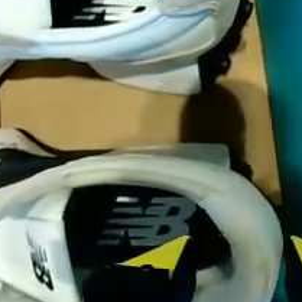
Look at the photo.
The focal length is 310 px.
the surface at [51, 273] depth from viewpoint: 11.6 cm
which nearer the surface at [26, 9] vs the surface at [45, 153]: the surface at [26, 9]
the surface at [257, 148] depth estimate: 20.2 cm
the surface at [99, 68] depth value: 19.7 cm
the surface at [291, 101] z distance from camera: 16.3 cm
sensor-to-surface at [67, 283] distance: 11.5 cm
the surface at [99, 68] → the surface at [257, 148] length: 12.2 cm
